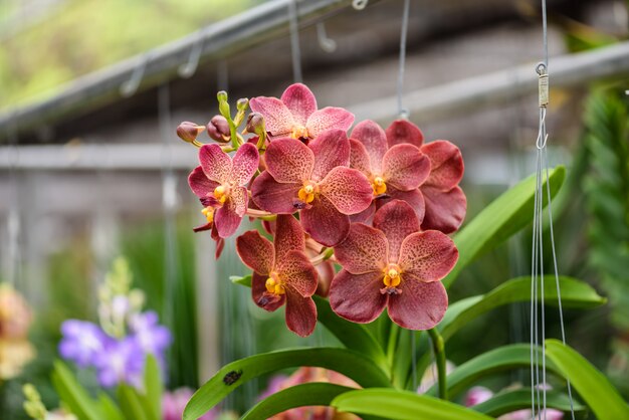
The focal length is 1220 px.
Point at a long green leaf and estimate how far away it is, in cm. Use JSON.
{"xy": [506, 296], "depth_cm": 80.3}
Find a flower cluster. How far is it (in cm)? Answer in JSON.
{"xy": [332, 208], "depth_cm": 69.8}
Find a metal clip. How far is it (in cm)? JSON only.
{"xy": [543, 84], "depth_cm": 71.5}
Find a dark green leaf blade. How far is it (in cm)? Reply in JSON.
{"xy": [499, 221], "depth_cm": 79.1}
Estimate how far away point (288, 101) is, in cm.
74.4
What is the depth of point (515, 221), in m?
0.79
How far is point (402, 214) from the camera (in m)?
0.71
